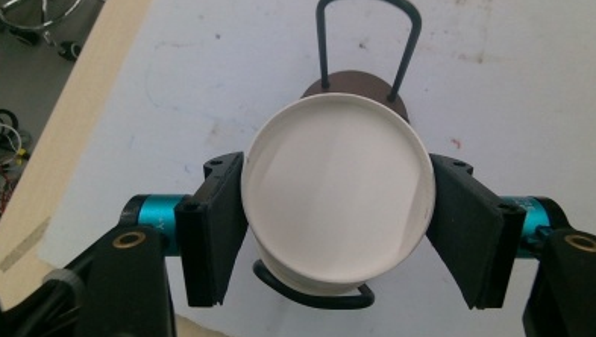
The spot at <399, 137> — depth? I'd say 10 cm.
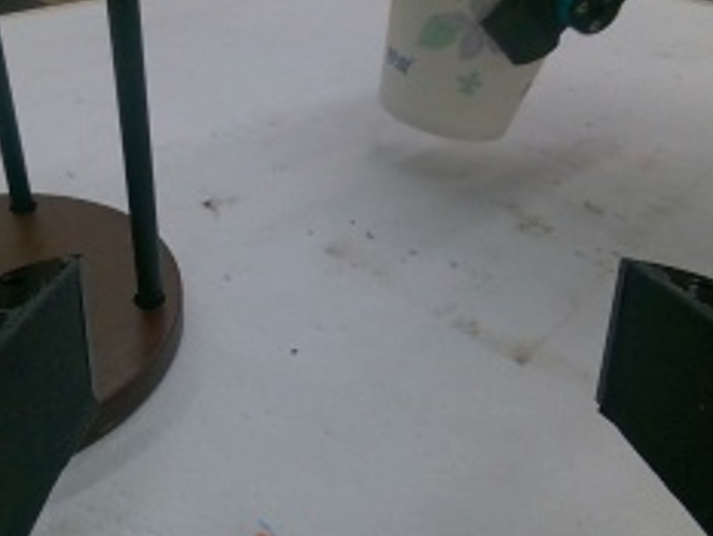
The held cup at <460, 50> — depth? I'd say 24 cm.
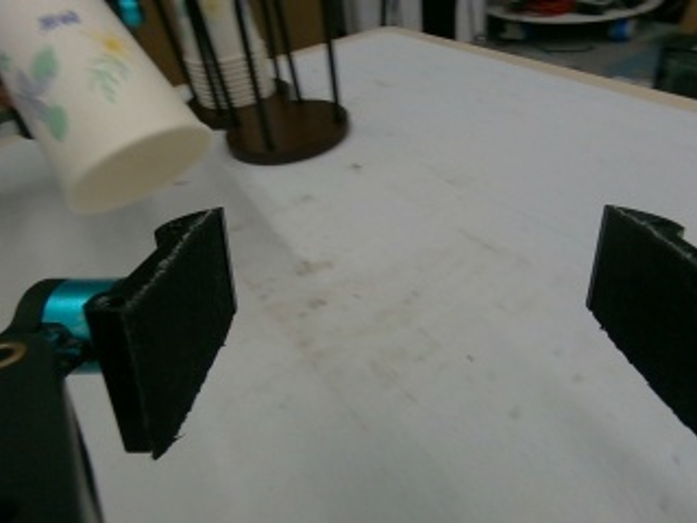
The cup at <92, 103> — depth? I'd say 19 cm.
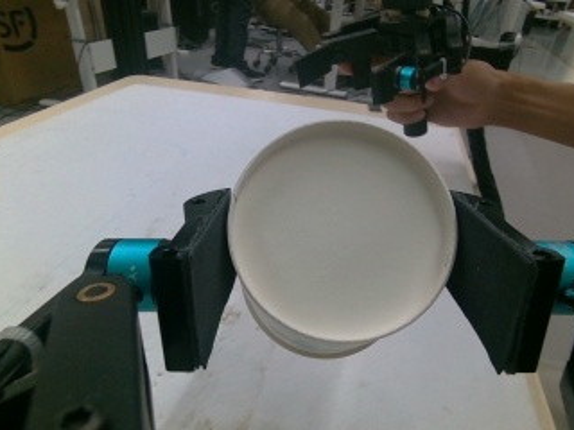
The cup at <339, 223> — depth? I'd say 10 cm.
